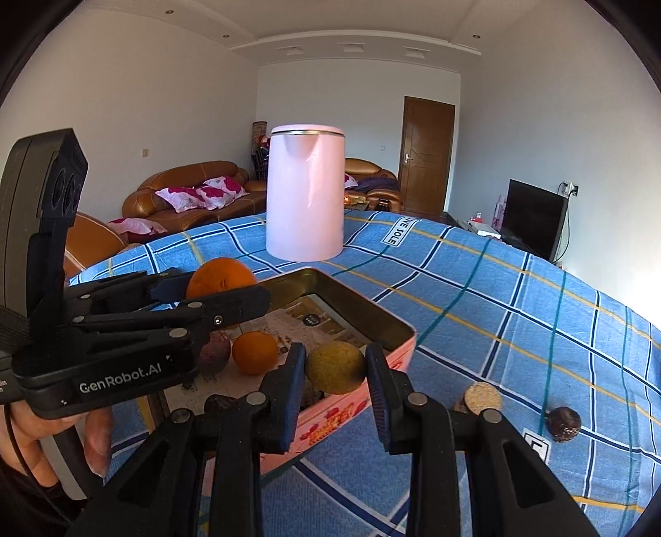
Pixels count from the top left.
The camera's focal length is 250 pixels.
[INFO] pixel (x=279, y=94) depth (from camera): 3.48 m
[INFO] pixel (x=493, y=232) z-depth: 1.84 m
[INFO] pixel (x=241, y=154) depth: 3.63 m
